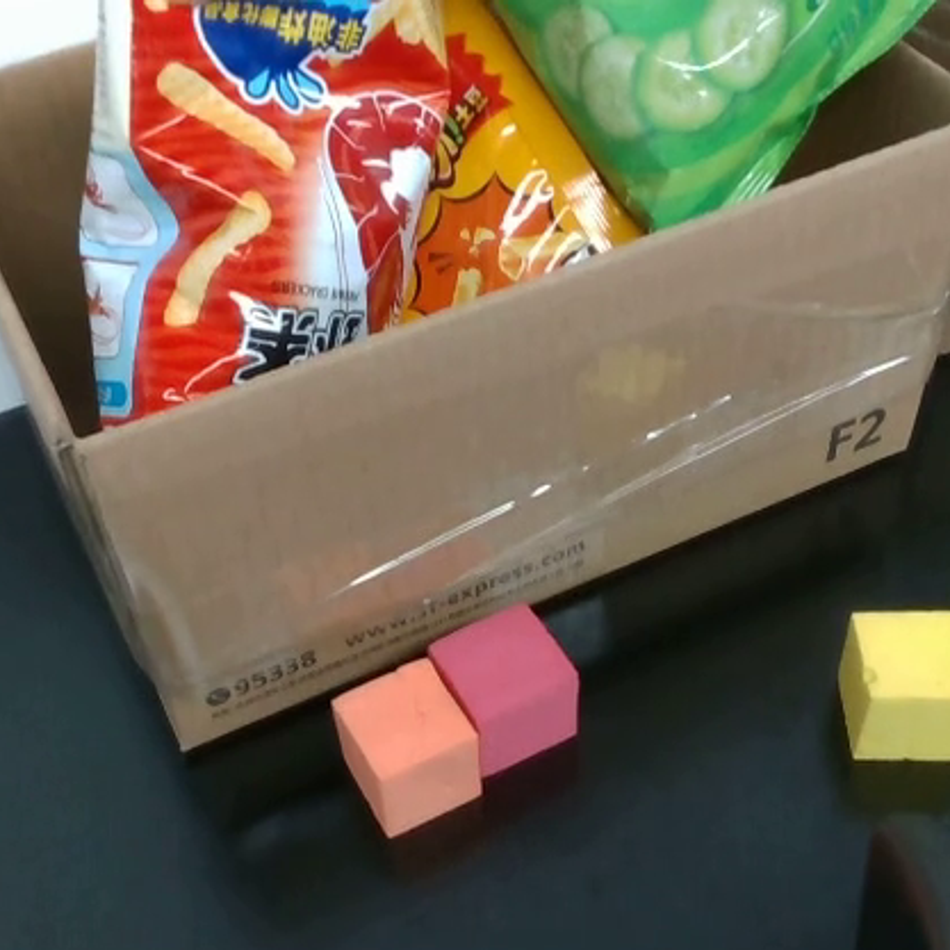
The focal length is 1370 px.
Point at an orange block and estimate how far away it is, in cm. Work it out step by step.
Position in the image: (413, 750)
Endpoints: (379, 680), (442, 814)
Size in the image = √((442 − 379)² + (814 − 680)²) = 148 px
Actual size ≈ 4.9 cm
Depth = focal length × actual size / size in the image = 1370 × 4.9 / 148 = 45.4 cm
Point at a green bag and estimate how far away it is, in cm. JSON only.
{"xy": [691, 96], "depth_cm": 45.1}
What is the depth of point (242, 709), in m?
0.47
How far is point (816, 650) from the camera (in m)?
0.49
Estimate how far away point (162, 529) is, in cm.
39.6
